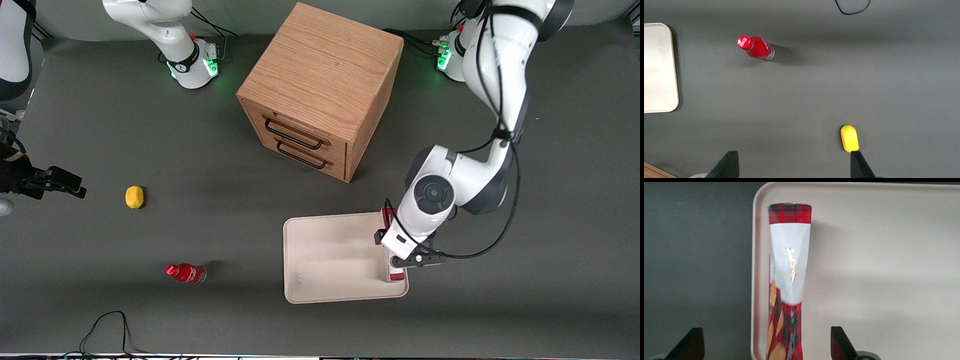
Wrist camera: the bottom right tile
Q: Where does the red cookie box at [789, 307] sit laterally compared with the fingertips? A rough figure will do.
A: 2 centimeters right
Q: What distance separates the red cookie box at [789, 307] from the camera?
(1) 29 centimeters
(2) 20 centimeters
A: 2
